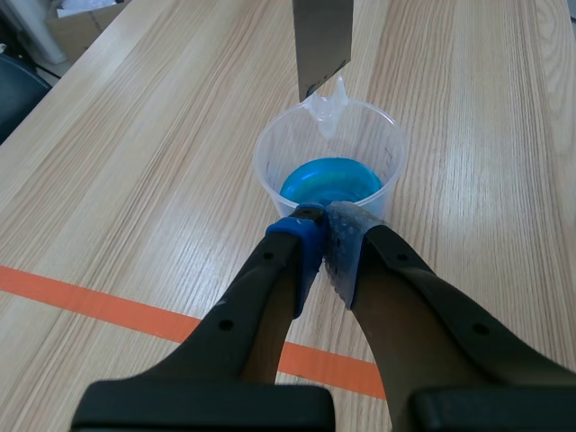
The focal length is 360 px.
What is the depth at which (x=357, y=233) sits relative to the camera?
0.341 ft

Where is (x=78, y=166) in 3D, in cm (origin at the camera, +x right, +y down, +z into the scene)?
(-22.5, -6.0, 37.2)

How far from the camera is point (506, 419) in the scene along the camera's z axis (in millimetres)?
42

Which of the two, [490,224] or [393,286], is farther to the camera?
[490,224]

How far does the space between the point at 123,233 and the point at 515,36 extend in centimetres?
46.2

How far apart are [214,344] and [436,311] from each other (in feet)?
0.142

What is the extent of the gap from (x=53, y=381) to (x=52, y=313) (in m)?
0.055

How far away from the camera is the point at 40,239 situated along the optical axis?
1.064ft

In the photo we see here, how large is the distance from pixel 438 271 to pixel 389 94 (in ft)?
0.657

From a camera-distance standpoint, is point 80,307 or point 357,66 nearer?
point 80,307

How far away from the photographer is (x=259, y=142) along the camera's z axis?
23.2 centimetres

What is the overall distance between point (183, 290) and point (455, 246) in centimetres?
21.3

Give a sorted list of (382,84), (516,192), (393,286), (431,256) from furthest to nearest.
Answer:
(382,84)
(516,192)
(431,256)
(393,286)

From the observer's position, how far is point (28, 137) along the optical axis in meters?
0.411

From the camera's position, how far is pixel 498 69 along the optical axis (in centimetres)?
36.6

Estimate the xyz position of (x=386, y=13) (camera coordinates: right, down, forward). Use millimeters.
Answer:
(122, -267, 448)

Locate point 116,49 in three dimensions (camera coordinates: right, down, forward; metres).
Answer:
(-0.245, -0.244, 0.492)

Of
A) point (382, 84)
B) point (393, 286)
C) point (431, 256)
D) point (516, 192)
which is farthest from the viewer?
point (382, 84)

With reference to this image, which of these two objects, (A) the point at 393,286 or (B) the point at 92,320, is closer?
(A) the point at 393,286

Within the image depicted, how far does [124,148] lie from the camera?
0.376 metres

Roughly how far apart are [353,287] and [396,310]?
2.5 cm

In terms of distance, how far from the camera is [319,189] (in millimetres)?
272

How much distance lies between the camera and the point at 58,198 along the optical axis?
350 mm
